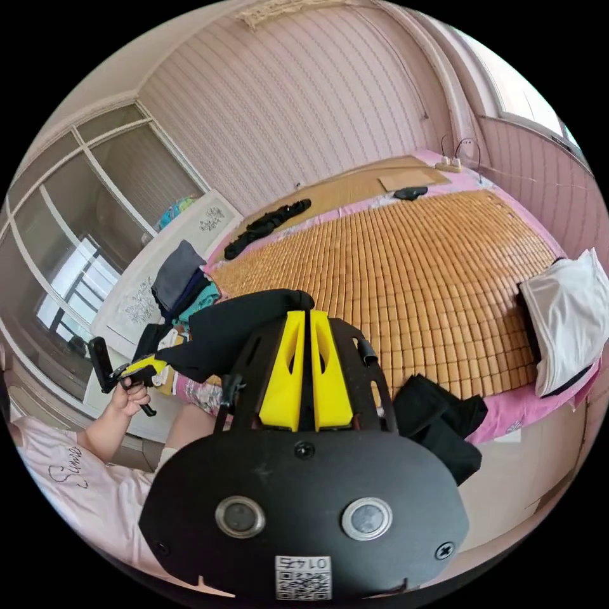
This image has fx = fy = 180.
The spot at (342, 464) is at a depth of 4.0 cm.
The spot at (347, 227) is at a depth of 70.4 cm.
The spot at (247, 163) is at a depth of 133.9 cm.
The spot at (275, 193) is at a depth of 160.2 cm.
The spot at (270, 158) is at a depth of 129.7 cm.
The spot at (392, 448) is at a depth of 4.2 cm.
